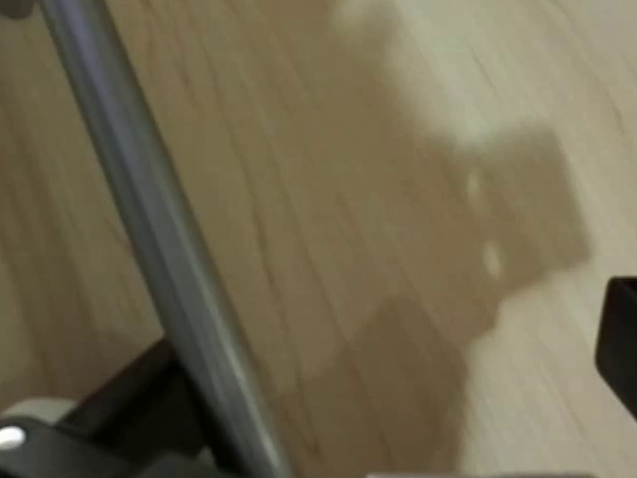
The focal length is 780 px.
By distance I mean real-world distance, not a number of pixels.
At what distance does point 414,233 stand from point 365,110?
2.71 inches

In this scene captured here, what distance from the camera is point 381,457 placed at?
1.145 feet

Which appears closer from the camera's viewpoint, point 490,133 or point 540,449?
point 540,449

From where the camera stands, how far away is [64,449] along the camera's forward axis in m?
0.10

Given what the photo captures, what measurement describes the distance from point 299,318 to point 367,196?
0.07 metres

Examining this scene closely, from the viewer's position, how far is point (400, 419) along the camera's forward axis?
1.158 feet

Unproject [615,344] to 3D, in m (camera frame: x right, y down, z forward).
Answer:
(0.059, 0.021, 0.161)

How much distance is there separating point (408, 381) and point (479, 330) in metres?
0.04

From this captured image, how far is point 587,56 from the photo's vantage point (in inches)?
15.59

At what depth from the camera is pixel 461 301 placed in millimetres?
366

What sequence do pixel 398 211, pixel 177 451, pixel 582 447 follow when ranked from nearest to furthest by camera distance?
1. pixel 177 451
2. pixel 582 447
3. pixel 398 211

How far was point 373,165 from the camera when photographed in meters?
0.39

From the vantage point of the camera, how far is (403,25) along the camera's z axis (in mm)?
408

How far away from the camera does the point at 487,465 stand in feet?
1.13

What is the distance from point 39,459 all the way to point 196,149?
30.8cm

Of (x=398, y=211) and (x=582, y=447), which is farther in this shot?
(x=398, y=211)

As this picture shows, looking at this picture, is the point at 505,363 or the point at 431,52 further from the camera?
the point at 431,52

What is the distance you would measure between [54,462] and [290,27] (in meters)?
0.34

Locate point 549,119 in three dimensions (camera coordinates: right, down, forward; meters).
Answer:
(0.110, -0.058, 0.388)

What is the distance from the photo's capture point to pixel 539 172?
381 millimetres

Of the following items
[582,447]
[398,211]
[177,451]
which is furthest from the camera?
[398,211]

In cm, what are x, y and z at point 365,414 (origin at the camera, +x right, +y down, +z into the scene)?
(2.0, 7.9, 35.5)

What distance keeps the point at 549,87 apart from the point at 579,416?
157 mm
